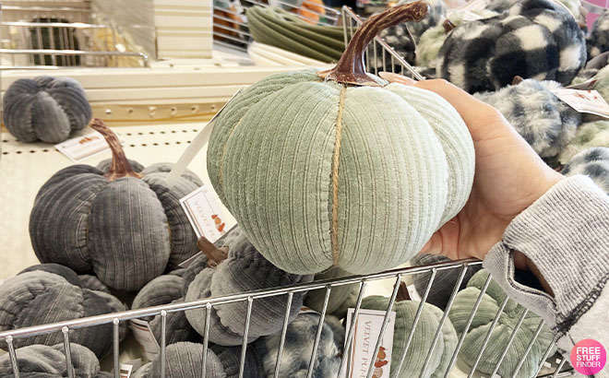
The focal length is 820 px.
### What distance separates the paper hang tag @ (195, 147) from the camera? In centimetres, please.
54.2 cm

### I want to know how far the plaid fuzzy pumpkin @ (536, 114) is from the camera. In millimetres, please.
754 mm

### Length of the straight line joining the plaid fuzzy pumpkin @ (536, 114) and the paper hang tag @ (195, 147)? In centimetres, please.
35.9 cm

